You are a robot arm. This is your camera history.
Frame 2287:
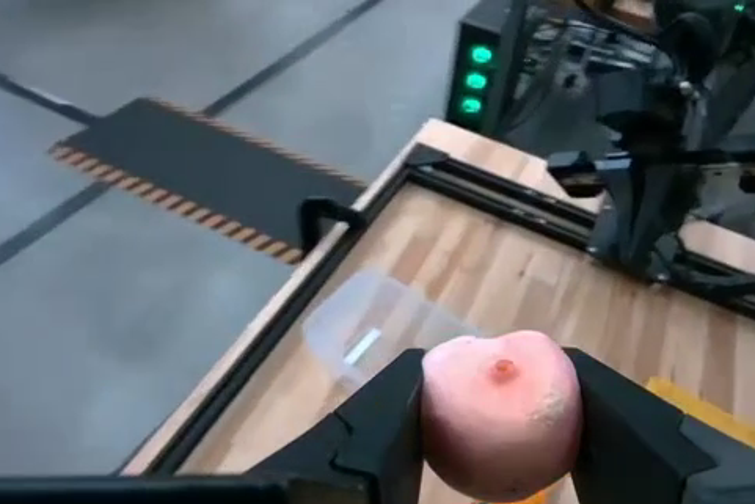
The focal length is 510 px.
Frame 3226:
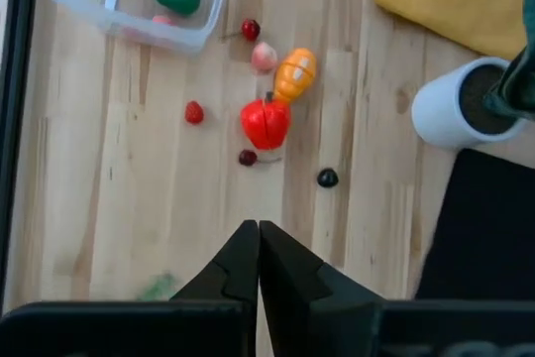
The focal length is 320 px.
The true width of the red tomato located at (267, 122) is 2.1 inches.
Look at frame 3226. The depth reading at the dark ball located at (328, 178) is 15.4 inches.
